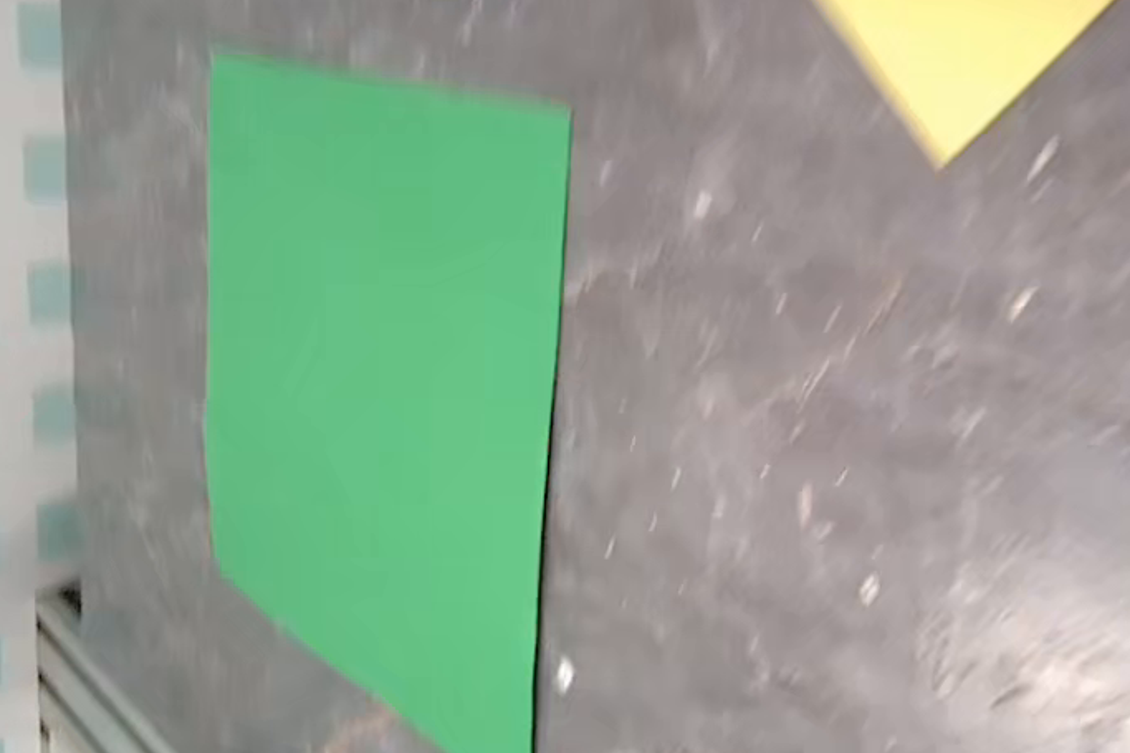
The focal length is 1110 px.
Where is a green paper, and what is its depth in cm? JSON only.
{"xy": [383, 191], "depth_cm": 33.5}
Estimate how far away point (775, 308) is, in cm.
24.3
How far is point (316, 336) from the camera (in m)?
0.369
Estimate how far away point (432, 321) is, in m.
0.326
